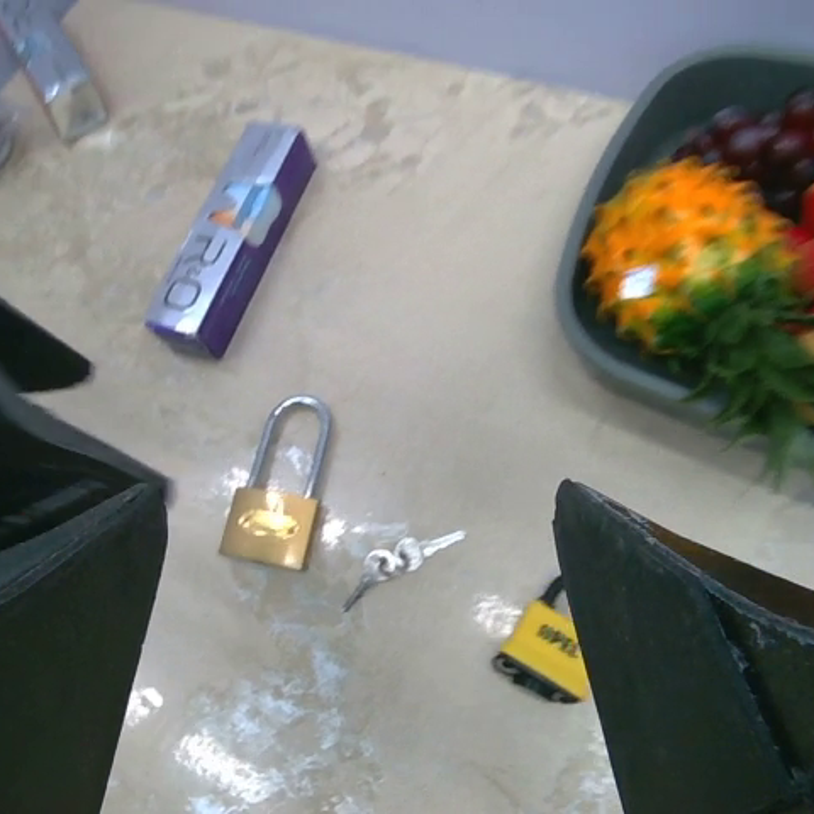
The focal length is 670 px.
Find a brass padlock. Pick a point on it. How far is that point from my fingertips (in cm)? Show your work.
Where the fingertips would meet: pixel (358, 497), depth ≈ 14.9 cm
Brass padlock: pixel (270, 524), depth ≈ 41.6 cm
Forward = object depth - fingertip depth = 41.6 - 14.9 = 26.7 cm
Right of the fingertips ≈ -5.7 cm
Down from the fingertips ≈ 4.9 cm
Total distance = sqrt(forward^2 + right^2 + down^2) = sqrt(26.7^2 + (-5.7)^2 + 4.9^2) = 27.7 cm
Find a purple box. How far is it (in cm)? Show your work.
Location: (217, 270)
Edges: (197, 217), (271, 254)
Apparent size = sqrt((271 - 197)^2 + (254 - 217)^2) = 83 px
Actual size ≈ 5.9 cm
Distance = focal length * actual size / apparent size = 670 * 5.9 / 83 = 47.6 cm
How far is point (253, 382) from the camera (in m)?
0.47
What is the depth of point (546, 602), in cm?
36.4
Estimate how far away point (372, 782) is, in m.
0.36
